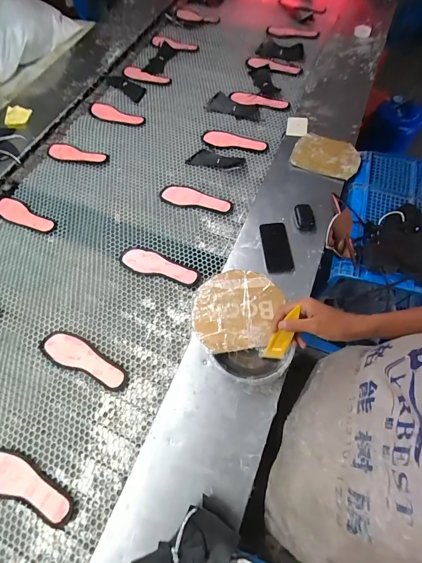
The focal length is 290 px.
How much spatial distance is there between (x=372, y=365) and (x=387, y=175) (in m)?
0.77

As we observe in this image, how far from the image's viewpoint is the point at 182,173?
99.5cm

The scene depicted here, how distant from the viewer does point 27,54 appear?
1.22m

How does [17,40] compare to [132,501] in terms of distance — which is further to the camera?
[17,40]

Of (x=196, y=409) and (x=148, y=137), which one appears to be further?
(x=148, y=137)

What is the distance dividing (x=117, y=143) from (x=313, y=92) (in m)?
0.78

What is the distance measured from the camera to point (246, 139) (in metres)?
1.04

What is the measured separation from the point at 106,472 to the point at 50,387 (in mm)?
243

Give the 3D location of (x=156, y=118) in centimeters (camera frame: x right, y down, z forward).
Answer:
(-20.9, -62.5, 111.5)

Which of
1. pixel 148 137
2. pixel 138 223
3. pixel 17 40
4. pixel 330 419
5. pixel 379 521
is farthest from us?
pixel 17 40

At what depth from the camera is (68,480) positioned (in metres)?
0.63

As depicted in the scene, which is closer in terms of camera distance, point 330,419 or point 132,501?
point 330,419

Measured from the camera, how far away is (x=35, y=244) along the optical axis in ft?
2.93

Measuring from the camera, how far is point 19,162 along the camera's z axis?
100.5 cm

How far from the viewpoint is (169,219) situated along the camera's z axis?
0.92 m

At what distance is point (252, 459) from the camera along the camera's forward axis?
0.62 meters

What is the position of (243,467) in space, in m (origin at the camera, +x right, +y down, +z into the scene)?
(0.068, 0.389, 0.608)

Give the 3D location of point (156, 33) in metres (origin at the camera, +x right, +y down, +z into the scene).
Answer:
(-0.242, -1.101, 1.290)

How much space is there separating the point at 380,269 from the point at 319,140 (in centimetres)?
49.6

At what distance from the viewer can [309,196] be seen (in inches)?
36.19

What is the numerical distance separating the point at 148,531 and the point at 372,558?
0.43 meters

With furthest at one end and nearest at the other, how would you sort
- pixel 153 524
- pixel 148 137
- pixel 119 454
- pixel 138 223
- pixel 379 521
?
pixel 148 137 > pixel 138 223 > pixel 119 454 > pixel 153 524 > pixel 379 521

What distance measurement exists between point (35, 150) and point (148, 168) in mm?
433
